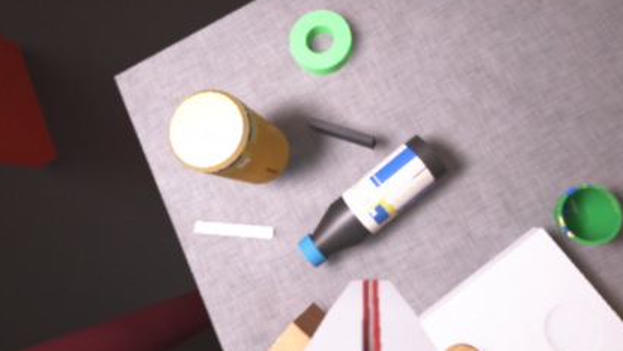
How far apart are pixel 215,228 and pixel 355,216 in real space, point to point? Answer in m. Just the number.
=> 0.156
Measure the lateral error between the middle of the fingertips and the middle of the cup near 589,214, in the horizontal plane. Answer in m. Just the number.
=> 0.172
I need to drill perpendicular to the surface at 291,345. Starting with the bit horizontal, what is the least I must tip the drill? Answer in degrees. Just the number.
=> 90
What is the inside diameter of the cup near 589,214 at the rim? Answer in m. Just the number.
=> 0.046
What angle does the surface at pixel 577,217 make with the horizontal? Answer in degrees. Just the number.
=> 0
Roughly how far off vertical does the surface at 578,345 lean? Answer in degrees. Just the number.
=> 90
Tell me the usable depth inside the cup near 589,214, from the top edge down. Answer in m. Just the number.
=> 0.034
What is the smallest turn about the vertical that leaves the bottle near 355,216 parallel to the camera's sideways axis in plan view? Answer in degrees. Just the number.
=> 38
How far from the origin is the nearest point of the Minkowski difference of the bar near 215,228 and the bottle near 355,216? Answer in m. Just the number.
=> 0.035
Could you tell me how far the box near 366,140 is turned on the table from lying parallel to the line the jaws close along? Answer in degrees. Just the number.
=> 19
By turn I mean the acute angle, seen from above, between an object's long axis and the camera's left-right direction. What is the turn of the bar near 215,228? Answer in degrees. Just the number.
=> 5
